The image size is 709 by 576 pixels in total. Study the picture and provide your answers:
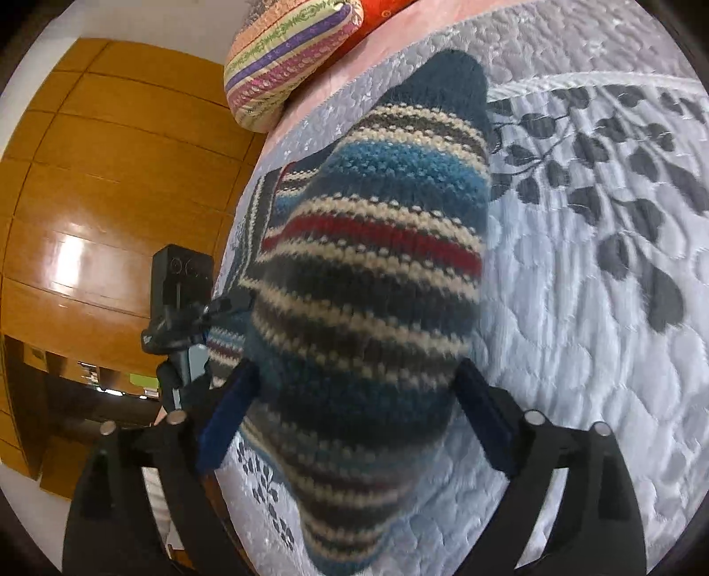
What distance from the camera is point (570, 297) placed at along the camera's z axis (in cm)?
9.7

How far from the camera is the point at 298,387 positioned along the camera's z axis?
9.9cm

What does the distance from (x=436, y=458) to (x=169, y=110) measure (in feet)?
6.843

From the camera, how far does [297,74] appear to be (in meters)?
0.369

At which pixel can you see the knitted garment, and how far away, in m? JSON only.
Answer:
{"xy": [368, 284], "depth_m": 0.096}

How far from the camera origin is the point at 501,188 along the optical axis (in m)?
0.135

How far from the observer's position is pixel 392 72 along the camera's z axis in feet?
0.741

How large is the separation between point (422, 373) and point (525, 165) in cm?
13.0

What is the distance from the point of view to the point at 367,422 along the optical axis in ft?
0.300

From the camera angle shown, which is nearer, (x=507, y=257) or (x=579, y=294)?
(x=579, y=294)

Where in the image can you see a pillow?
(288,58)

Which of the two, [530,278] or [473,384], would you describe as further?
[530,278]

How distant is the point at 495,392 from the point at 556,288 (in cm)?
6.2

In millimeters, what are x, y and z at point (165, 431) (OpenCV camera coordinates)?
(-63, 46, 63)

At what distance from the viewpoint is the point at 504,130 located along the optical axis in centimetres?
13.5

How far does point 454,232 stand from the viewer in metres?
0.099

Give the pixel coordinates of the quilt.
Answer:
(598, 310)

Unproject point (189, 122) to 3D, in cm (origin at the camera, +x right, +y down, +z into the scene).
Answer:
(-110.5, -111.2, 128.6)

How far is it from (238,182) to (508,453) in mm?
1924

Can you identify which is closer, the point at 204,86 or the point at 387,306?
the point at 387,306
